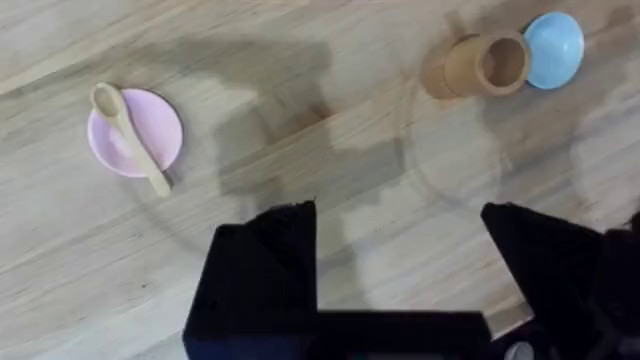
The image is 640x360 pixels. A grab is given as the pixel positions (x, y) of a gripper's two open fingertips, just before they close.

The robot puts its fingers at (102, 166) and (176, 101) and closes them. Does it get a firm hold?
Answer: Yes

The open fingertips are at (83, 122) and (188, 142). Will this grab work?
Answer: Yes

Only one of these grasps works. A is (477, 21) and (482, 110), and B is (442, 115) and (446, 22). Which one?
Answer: A

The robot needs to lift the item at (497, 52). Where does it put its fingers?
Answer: [[482, 24], [485, 106]]

